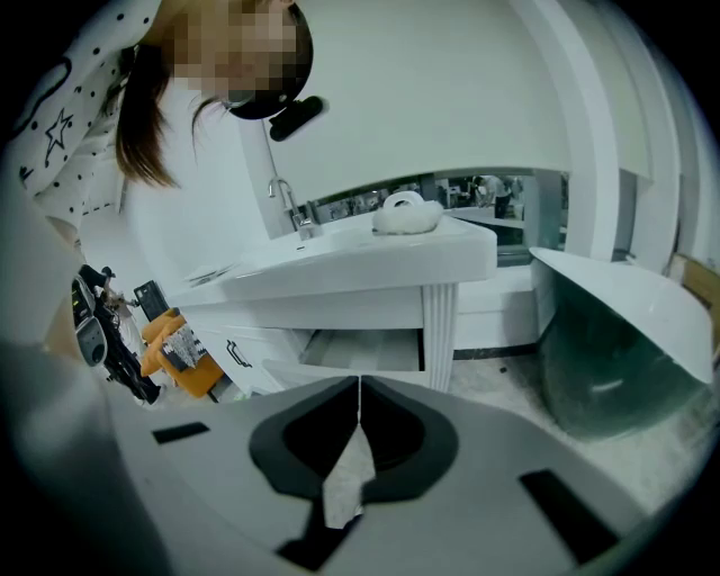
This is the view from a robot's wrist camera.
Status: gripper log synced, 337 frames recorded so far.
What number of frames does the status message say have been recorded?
337 frames
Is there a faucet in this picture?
Yes, there is a silver faucet at the sink.
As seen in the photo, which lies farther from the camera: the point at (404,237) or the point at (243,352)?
The point at (243,352).
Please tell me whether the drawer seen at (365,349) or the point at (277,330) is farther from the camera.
The drawer seen at (365,349).
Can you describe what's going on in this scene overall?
A gripper is holding a small pale, crumpled-looking piece of something in front of a white vanity with a sink and an open compartment. A person in a white patterned top leans in at the upper left, and a container with a white top and dark, see-through-looking sides stands on the right. Some orange and black items are visible on the left.
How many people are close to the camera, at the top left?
One person.
